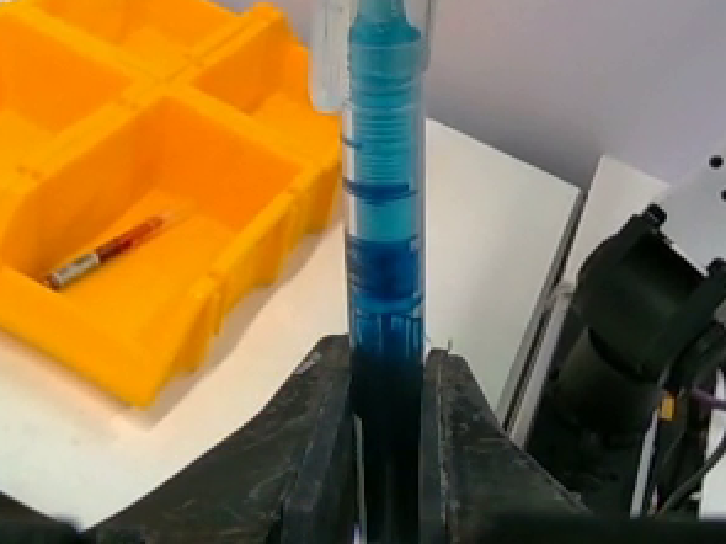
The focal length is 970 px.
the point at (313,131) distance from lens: 75 centimeters
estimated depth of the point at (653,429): 60 centimeters
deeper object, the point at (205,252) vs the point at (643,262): The point at (205,252)
